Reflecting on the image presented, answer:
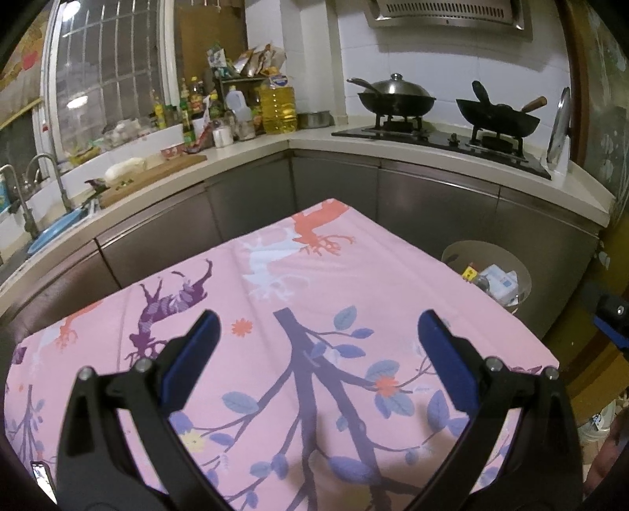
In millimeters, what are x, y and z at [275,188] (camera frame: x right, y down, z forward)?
(-164, -237, 912)

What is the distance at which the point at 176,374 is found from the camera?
0.067 meters

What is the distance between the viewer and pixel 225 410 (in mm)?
215

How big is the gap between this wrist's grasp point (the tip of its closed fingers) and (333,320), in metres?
0.196

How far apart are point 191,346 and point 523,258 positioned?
2.549 feet

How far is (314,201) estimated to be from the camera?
953 millimetres

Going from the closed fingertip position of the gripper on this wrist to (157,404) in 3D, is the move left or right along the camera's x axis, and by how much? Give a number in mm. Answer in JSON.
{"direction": "left", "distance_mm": 53}

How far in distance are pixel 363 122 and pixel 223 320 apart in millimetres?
1228

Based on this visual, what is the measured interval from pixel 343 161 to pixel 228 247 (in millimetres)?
503

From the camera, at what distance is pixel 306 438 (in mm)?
192

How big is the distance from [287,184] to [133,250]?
0.634 meters

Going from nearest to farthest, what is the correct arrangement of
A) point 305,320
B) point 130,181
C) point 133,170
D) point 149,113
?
1. point 305,320
2. point 130,181
3. point 133,170
4. point 149,113

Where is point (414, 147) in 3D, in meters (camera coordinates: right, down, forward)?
(0.281, -0.294, 0.620)

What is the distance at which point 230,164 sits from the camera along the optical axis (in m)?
0.715

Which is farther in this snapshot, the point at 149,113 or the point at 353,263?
the point at 149,113

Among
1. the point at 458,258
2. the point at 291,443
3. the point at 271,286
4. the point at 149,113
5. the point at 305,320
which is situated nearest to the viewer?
the point at 291,443

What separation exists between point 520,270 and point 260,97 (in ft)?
3.863

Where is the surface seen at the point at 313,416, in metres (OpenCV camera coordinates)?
(-0.005, 0.177, 0.212)

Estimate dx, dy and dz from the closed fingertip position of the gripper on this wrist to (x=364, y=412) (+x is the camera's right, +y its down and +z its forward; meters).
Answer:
(0.050, 0.138, 0.081)

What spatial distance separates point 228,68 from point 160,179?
2.362ft

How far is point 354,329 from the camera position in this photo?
0.991ft

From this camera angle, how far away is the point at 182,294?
373 millimetres

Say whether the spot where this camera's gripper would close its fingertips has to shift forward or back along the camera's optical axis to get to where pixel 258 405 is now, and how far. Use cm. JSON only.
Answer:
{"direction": "forward", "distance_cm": 9.2}

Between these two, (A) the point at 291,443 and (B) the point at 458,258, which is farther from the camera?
(B) the point at 458,258

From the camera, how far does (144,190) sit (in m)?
0.535

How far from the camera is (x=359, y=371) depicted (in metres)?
0.253

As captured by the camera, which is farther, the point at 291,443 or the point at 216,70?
the point at 216,70
